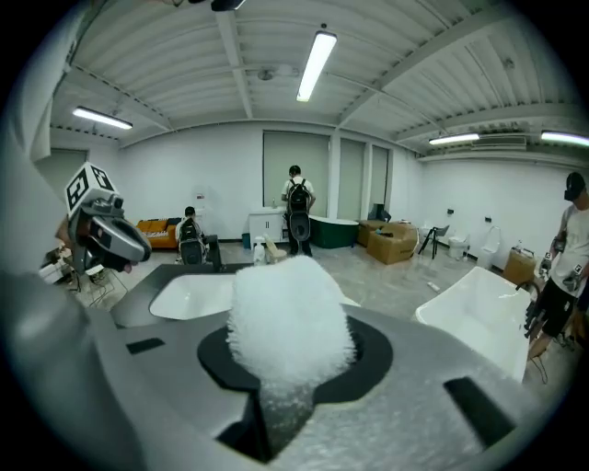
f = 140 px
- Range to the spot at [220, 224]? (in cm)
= 294.4
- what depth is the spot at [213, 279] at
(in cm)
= 61.7
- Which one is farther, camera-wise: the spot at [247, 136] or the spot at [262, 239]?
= spot at [247, 136]
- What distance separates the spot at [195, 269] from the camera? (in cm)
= 64.5
